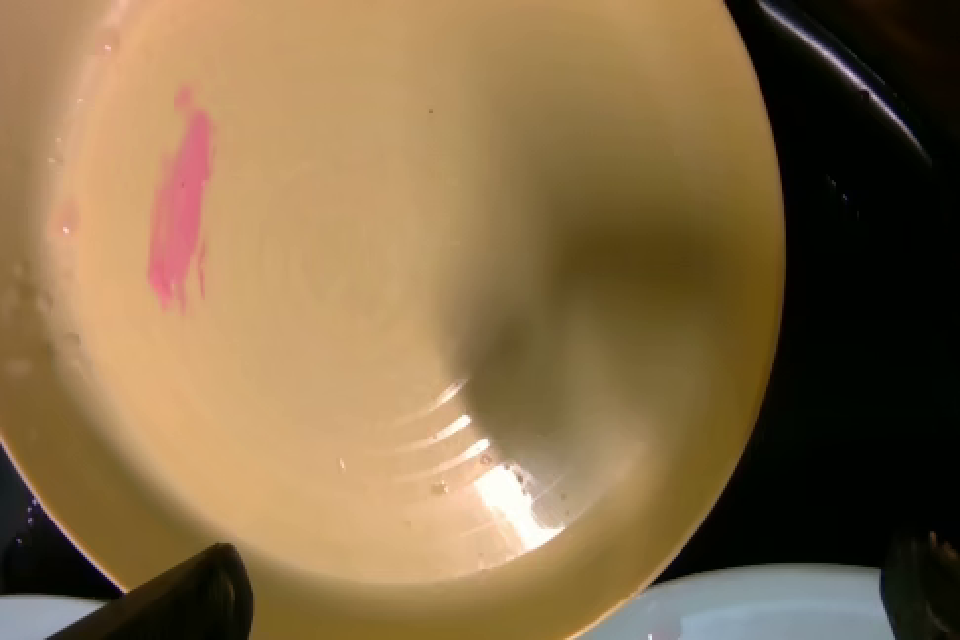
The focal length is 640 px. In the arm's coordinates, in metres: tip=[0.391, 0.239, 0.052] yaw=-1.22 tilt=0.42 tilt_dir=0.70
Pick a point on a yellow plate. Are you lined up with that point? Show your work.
Yellow plate: pixel (362, 238)
Spot straight below the gripper: (579, 504)
Gap right in the picture: about -0.051 m
Gap up in the picture: about 0.059 m
Picture right, in the arm's axes = (cos(yaw), sin(yaw)) = (cos(-1.22), sin(-1.22)) = (0.344, -0.939)
Picture up, in the arm's axes = (-sin(yaw), cos(yaw)) = (0.939, 0.344)
Move = gap right * picture right + gap up * picture up = -0.051 * (0.344, -0.939) + 0.059 * (0.939, 0.344) = (0.038, 0.068) m
New position = tip + move = (0.391, 0.239) + (0.038, 0.068) = (0.429, 0.307) m
Length of the move = sqrt(0.038^2 + 0.068^2) = 0.078 m
Lined up (within 0.02 m)? 0.078 >= 0.02, so no
